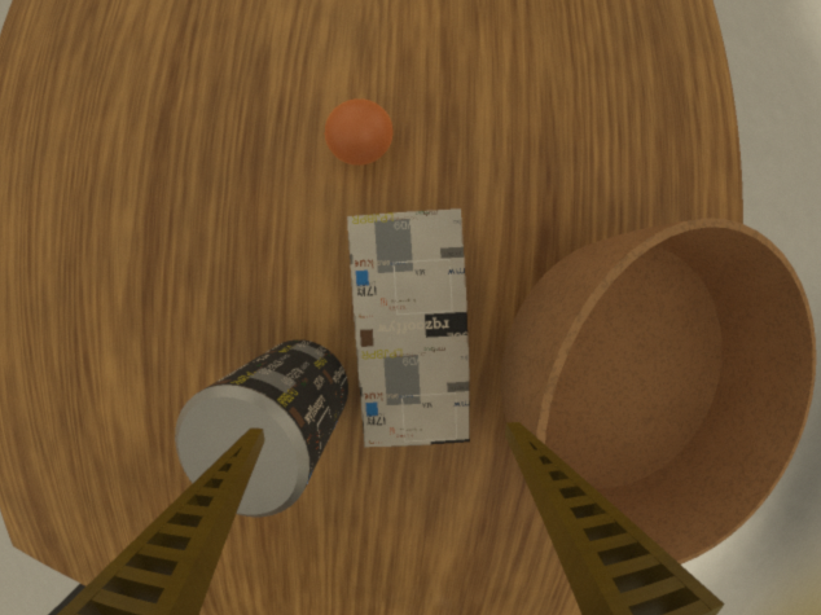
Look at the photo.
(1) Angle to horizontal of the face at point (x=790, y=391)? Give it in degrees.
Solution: 89
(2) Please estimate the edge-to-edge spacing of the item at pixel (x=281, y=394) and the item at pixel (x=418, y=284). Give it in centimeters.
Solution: 1.1
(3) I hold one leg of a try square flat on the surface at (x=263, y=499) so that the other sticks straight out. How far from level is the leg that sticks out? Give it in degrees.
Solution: 90
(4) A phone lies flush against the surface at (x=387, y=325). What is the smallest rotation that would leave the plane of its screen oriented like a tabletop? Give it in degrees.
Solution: 0
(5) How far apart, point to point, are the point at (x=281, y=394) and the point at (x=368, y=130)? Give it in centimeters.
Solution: 15.4
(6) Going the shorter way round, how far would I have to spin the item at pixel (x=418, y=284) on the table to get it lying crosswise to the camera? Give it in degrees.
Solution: 87
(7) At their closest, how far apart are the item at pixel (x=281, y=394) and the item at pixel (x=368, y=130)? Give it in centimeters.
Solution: 11.8
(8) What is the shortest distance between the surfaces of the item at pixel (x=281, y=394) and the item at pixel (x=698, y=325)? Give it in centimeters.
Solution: 10.0
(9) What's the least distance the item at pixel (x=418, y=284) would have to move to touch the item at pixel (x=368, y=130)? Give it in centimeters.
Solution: 3.4
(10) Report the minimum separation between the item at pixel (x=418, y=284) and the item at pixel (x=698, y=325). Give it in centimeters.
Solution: 2.4
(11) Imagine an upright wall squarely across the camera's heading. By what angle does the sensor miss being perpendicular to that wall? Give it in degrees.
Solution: 6
